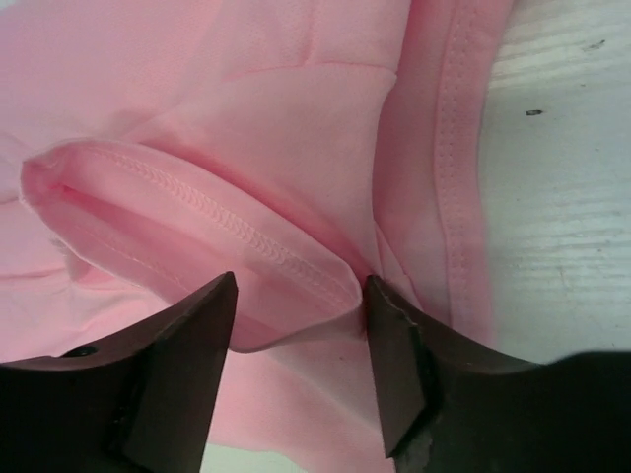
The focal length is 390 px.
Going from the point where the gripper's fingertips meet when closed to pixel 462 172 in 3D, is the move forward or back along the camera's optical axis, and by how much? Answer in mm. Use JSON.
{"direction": "back", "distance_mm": 19}

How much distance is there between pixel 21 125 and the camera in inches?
8.65

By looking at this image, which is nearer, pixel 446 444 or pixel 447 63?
pixel 446 444

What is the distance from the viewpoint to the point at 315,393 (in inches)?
6.89

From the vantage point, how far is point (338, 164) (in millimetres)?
133

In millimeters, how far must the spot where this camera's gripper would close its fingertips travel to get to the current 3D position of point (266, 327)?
23

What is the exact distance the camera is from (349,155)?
13.1 centimetres

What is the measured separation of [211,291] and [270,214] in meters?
0.036

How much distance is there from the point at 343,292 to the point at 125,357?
0.087 m

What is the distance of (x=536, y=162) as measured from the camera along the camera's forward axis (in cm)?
12.1

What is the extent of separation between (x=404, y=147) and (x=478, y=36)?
0.130ft

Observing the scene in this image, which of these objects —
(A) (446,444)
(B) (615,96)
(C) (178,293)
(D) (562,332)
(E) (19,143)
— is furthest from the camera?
(E) (19,143)

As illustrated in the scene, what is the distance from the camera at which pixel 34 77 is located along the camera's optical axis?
205 millimetres

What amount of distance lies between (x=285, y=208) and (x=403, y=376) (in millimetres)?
76

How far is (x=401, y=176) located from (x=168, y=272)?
10.0cm

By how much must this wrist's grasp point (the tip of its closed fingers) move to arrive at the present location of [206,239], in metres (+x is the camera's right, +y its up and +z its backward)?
(-0.037, 0.018, -0.005)

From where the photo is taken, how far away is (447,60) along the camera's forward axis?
12.3cm

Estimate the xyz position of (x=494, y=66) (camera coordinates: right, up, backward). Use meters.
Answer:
(0.055, 0.055, -0.118)

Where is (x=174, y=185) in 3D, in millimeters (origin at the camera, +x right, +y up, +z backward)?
(-55, 22, -149)

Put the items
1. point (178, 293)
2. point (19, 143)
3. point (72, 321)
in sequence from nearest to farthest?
1. point (178, 293)
2. point (19, 143)
3. point (72, 321)

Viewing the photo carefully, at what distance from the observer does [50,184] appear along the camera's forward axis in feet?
0.483

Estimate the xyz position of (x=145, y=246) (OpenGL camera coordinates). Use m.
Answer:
(-0.070, -0.002, -0.158)

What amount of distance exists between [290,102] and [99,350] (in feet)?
0.307

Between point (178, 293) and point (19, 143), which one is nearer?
point (178, 293)

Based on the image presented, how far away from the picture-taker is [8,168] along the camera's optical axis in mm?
231

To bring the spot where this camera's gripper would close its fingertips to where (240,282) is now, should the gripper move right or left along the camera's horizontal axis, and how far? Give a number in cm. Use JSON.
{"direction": "left", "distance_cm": 2.5}
